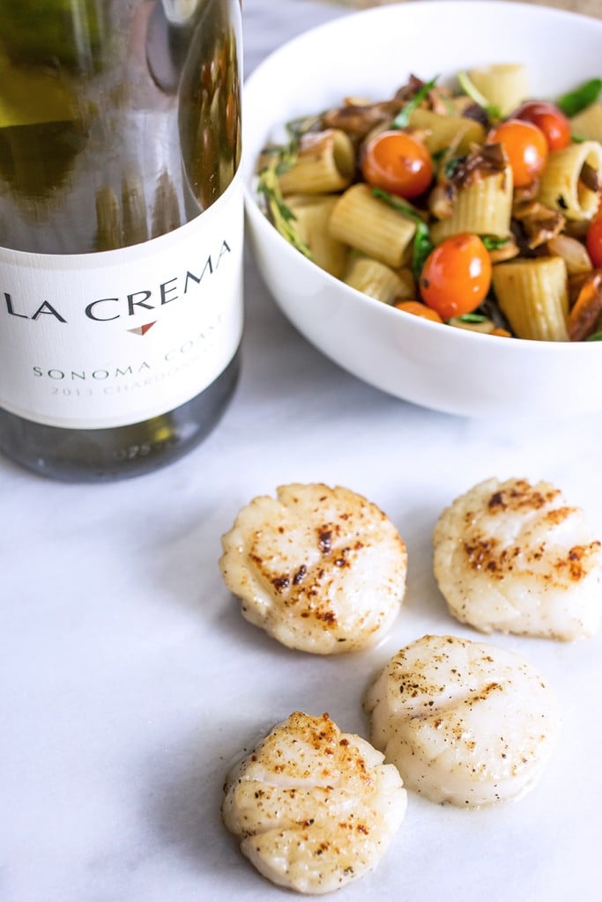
Which one is less deep in the scene, the rigatoni pasta at pixel 479,209 or the browned scallop at pixel 463,720? Tell me briefly. Looks like the browned scallop.
Give me the width of the browned scallop at pixel 463,720, please. Answer in a sentence. I'd say 4.3 cm.
Looking at the tube pasta noodle at pixel 372,226, how wide is it? Answer in a sentence. I'd estimate 1.7 cm.
